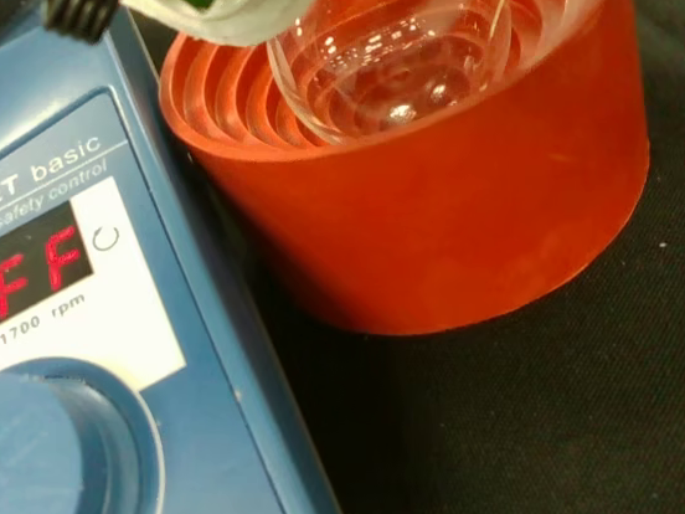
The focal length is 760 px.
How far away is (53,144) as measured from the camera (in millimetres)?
138

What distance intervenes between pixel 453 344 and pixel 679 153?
0.063 meters

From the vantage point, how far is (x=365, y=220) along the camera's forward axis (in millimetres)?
129

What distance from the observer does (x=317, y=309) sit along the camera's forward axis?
0.160m

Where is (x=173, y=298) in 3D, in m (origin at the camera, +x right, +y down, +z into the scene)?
(-0.026, 0.006, 0.118)

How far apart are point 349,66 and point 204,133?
0.107 ft

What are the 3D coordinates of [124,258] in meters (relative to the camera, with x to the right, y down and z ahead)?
(-0.035, 0.000, 0.123)

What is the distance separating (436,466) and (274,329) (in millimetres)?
50

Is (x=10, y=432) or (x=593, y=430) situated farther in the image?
(x=593, y=430)

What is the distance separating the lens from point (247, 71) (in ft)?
0.557

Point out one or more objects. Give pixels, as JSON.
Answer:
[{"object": "red ribbed ring stand", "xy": [451, 195]}, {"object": "round glass flask", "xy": [395, 40]}]

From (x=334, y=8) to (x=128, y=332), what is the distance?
75 millimetres

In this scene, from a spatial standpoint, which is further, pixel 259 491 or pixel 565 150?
pixel 565 150

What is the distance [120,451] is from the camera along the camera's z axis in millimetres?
107

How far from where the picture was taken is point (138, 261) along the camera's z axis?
12.3 cm

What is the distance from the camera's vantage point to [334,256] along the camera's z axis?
139mm

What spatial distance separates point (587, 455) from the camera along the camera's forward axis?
12.5 cm

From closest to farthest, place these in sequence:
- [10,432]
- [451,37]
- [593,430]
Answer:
[10,432], [593,430], [451,37]
